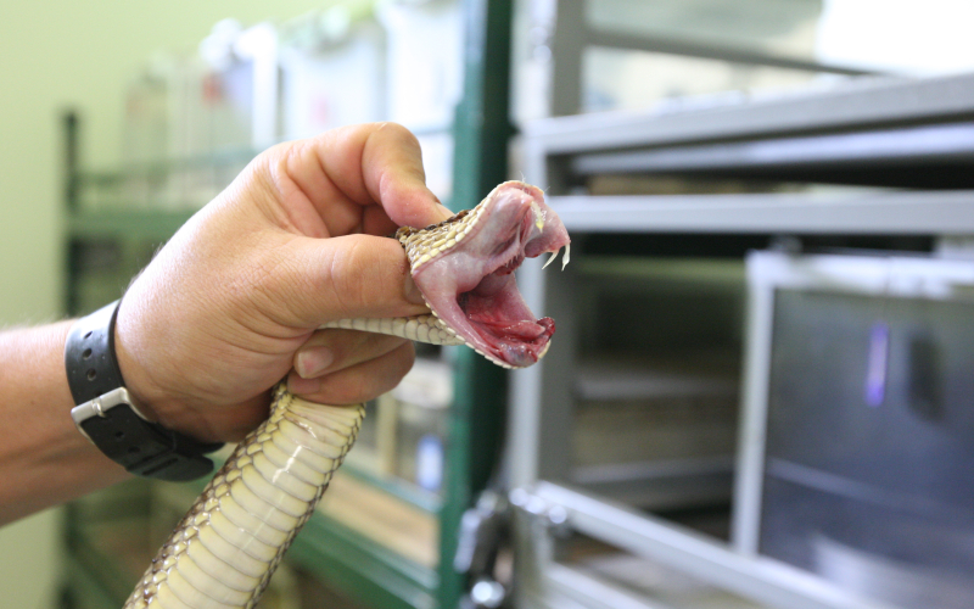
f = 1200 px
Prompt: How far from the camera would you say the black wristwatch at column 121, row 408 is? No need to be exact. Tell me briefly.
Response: Approximately 390 mm.

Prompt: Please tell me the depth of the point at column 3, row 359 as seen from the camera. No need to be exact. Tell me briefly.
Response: I'd estimate 420 mm.

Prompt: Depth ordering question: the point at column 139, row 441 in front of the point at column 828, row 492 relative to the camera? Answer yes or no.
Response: yes

